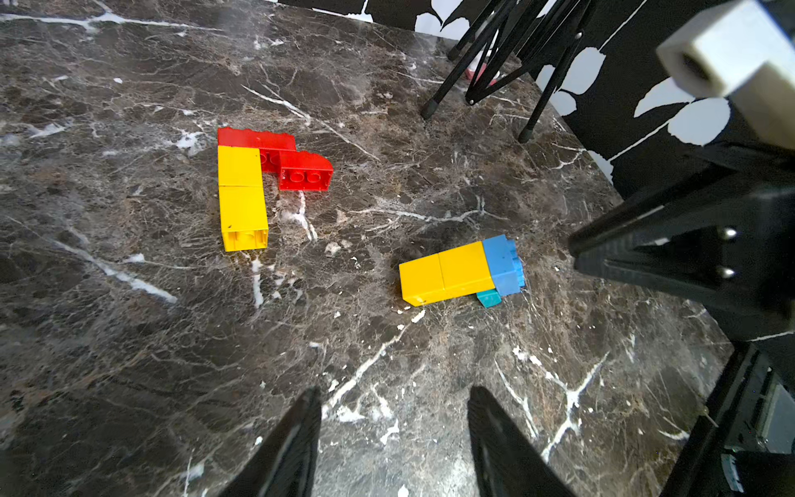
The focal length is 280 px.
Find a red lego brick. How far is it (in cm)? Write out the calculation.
Pixel: (307, 170)
Opposite edges: (280, 170), (333, 172)
Span in the image = sqrt((333 - 280)^2 + (172 - 170)^2) = 53 px
True span: about 4.8 cm
Depth = focal length * true span / span in the image = 280 * 4.8 / 53 = 25.4 cm
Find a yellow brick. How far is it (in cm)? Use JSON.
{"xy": [238, 161], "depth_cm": 23.2}
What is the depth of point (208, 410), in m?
0.180
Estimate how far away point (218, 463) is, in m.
0.171
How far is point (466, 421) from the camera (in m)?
0.243
